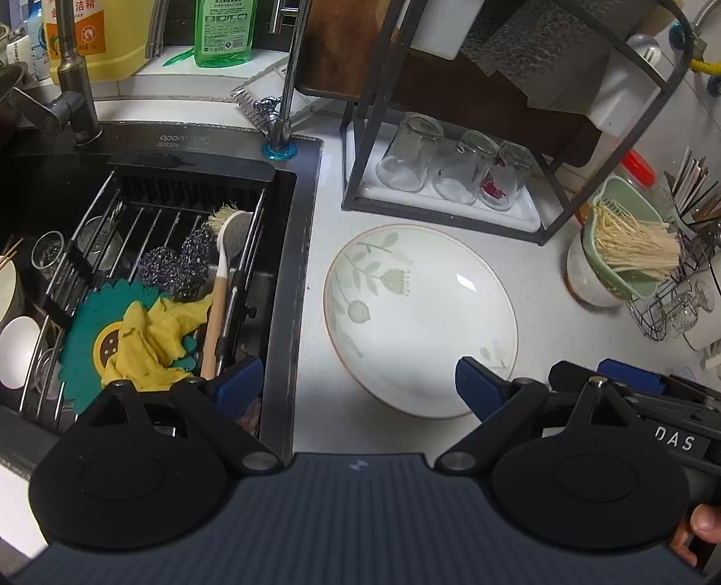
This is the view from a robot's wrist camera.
Looking through the camera, the point at <635, 184> is about 0.386 metres away.
Looking through the camera, the point at <587, 233> is about 0.324 metres away.
Looking through the camera, the point at <371, 436> is about 0.244 metres away.
Looking through the camera, the point at <412, 94> is about 0.328 metres away.
